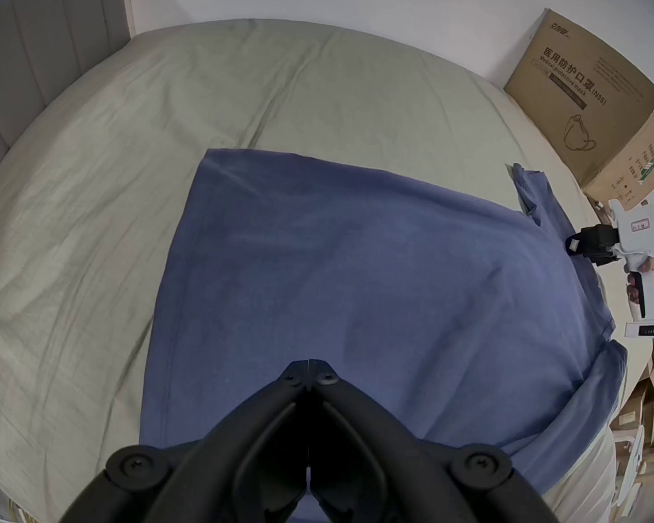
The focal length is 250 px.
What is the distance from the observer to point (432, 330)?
0.628 ft

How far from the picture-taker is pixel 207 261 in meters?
0.174

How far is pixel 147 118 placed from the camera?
9.35 inches

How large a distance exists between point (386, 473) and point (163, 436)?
148mm

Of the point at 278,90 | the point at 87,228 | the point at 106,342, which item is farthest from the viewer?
the point at 278,90

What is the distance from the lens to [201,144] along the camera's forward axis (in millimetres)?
229

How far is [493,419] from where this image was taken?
0.538ft

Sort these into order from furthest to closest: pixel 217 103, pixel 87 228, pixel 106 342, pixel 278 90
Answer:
pixel 278 90 > pixel 217 103 > pixel 87 228 > pixel 106 342

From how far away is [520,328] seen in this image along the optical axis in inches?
8.40

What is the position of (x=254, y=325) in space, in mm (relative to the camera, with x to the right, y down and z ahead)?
(-49, 44, 162)

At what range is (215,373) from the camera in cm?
14.1

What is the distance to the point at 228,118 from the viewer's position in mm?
255

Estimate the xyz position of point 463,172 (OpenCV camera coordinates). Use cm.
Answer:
(19.1, -12.1, 30.3)

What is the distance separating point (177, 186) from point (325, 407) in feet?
0.723

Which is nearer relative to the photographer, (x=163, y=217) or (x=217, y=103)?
(x=163, y=217)

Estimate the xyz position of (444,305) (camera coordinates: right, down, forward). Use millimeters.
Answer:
(104, 38, 205)

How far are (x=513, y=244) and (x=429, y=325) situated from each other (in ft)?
0.605

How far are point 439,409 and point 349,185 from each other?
0.214m

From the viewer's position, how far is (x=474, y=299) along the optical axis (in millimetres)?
215

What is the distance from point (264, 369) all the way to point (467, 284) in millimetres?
195

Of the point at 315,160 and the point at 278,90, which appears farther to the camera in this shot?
the point at 278,90

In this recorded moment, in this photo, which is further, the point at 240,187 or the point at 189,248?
the point at 240,187

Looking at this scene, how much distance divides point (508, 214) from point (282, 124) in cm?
31.2
